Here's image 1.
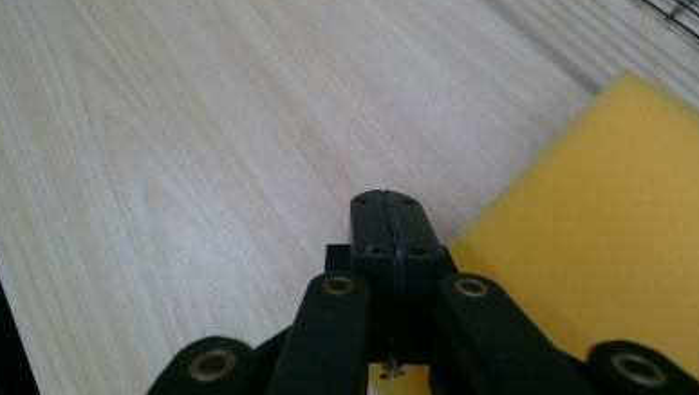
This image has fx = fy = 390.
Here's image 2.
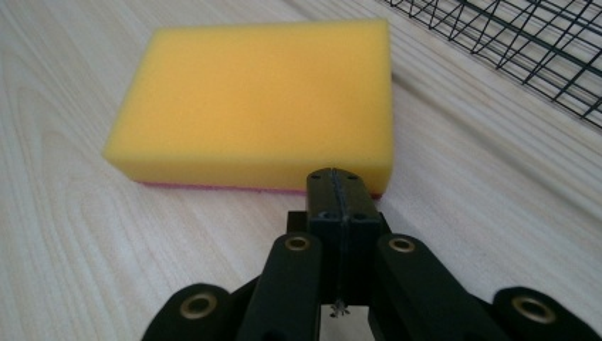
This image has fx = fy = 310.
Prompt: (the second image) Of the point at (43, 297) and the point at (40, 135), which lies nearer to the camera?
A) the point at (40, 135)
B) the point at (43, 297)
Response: B

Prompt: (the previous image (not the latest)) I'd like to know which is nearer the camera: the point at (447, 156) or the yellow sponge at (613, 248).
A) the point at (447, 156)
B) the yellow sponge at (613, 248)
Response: B

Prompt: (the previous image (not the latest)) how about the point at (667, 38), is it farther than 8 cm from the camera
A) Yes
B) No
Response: A

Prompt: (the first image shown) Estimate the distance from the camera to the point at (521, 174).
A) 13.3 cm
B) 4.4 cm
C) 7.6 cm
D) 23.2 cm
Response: A

